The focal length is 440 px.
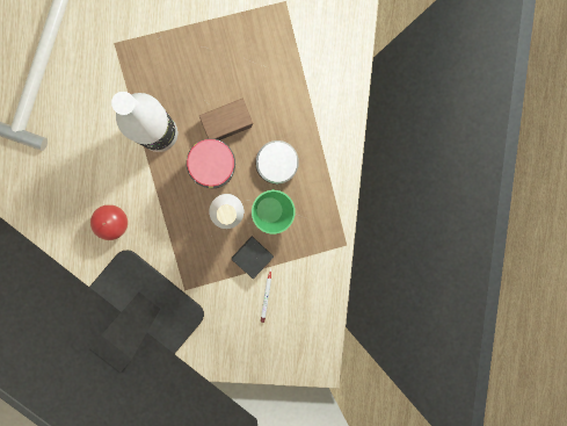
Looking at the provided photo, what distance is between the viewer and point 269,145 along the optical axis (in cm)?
86.9

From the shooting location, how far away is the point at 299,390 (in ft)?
3.40

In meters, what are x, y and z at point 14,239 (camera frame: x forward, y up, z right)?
(0.728, -0.045, -0.456)

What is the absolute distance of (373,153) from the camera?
4.372 feet

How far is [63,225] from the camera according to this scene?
860mm

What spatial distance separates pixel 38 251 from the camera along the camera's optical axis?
759 mm

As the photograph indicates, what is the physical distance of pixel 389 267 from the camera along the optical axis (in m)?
1.13

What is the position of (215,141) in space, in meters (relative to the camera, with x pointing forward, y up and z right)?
(0.753, 0.123, -0.117)

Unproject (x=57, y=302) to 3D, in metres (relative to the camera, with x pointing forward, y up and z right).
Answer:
(0.654, -0.136, -0.344)

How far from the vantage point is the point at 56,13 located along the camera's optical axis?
0.82 m

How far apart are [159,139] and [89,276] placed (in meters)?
0.34

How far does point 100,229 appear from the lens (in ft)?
2.66

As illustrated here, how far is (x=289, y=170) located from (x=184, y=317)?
0.37m

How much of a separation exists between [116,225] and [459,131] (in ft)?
2.19

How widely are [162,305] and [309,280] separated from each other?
0.30 metres

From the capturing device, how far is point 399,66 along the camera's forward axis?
119.0 centimetres
